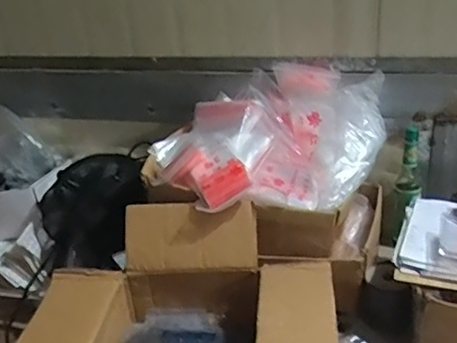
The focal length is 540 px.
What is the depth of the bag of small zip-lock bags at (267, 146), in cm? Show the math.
Opposite edges: (149, 148), (383, 145)
Actual size ~ 38.1 cm
Size in pixels = sqrt((383 - 149)**2 + (148 - 145)**2) = 234 px
Depth = focal length * actual size / size in pixels = 540 * 38.1 / 234 = 87.9 cm
